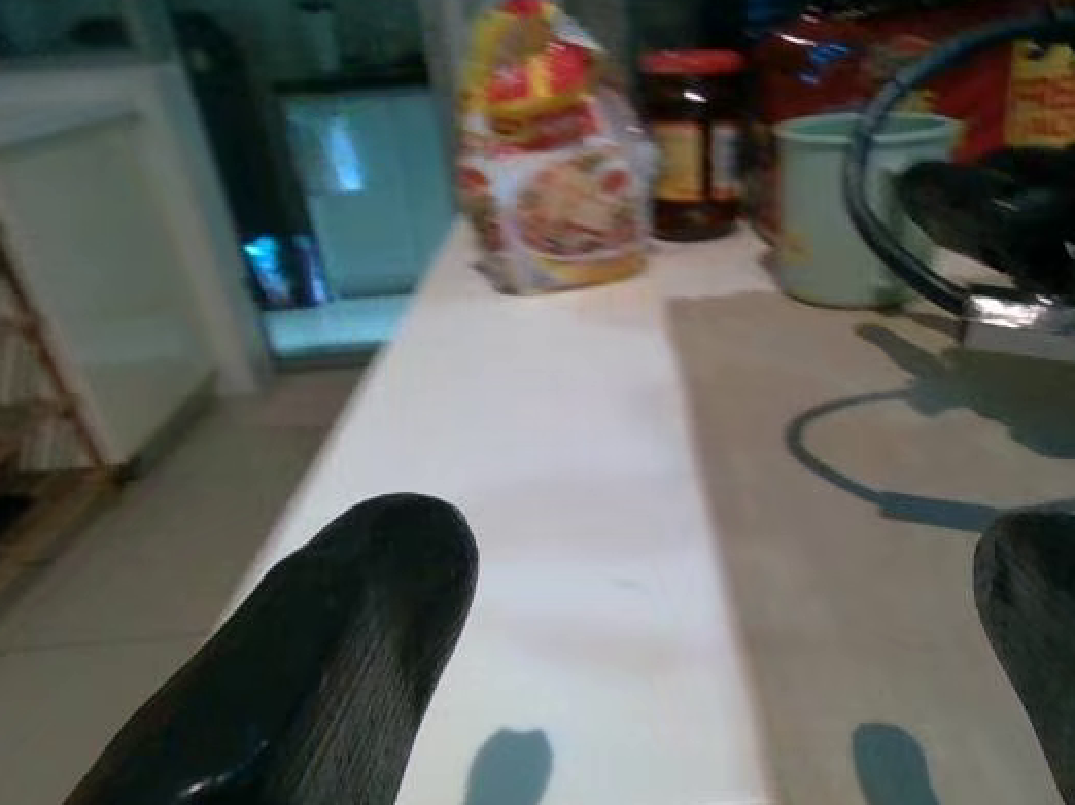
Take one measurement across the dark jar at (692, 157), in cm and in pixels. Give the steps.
Physical size ≈ 10.9 cm
Opposite edges: (692, 50), (692, 239)
Size in the image = 239 - 50 = 189 px
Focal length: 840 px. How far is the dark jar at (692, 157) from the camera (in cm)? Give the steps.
Depth = focal length · physical size / size in the image = 840 · 10.9 / 189 = 48.4 cm
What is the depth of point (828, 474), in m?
0.275
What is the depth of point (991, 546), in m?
0.101
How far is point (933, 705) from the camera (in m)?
0.187
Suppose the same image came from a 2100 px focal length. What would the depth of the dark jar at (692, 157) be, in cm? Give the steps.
Depth = focal length · physical size / size in the image = 2100 · 10.9 / 189 = 121.1 cm
